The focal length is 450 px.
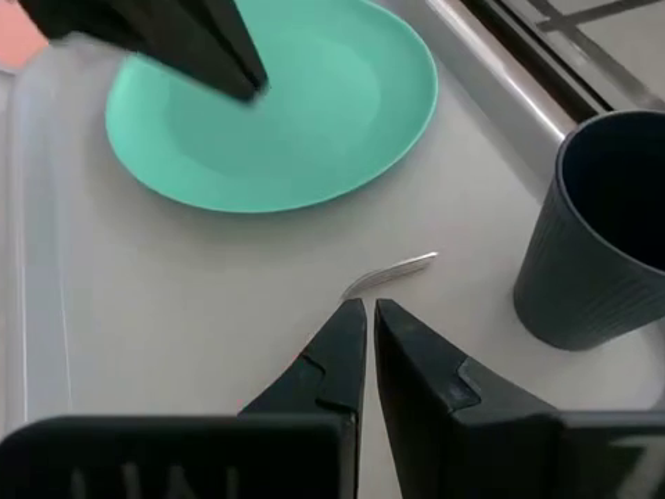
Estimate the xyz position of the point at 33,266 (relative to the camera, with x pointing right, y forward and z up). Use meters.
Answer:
(-0.192, 0.290, -0.011)

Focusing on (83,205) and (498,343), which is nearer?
(498,343)

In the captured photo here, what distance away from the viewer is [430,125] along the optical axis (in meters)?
0.33

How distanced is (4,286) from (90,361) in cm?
9.3

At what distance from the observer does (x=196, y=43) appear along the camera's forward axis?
13.9cm

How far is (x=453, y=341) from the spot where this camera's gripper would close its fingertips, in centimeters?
13.8

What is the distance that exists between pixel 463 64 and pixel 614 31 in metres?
1.83

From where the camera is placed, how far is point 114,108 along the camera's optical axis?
0.33 m

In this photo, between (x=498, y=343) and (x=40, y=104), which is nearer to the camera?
(x=498, y=343)

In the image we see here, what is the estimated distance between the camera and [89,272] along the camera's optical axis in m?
0.28

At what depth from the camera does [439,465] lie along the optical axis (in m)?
0.06

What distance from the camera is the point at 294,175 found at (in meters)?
0.30

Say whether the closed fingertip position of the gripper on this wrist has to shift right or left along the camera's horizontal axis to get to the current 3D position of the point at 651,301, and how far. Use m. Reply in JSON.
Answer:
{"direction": "right", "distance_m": 0.103}

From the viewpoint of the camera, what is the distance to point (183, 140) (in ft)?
1.08

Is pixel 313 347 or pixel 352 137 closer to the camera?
pixel 313 347

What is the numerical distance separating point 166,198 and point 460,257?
7.77 inches

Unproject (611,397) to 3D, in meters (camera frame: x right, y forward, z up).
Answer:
(0.133, 0.212, -0.070)

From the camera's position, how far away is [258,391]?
0.750 ft

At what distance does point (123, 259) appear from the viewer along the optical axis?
0.28m

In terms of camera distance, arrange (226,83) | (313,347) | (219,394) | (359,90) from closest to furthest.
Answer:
(313,347) → (226,83) → (219,394) → (359,90)

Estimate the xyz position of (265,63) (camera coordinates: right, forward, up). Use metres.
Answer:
(-0.057, 0.384, 0.159)

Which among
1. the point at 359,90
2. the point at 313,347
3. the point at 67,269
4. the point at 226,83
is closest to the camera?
the point at 313,347

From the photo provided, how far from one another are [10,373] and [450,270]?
252 mm

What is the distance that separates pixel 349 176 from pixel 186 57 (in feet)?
0.51

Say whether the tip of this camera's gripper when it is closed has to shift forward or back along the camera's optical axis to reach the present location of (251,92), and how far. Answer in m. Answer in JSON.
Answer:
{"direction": "forward", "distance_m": 0.043}

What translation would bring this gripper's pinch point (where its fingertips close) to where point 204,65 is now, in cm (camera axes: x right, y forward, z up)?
(-5.2, 3.4, 7.7)

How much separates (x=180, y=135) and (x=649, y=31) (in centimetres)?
205.1
